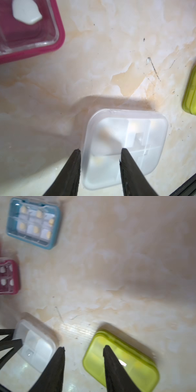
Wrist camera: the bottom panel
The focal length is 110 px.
Query: How distant is the shut yellow-green pillbox at x=130, y=359 from the gripper fingertips? (in centimeters) Answer in a sentence.
Result: Measured at the fingertips, my distance to the shut yellow-green pillbox at x=130, y=359 is 9.7 centimeters.
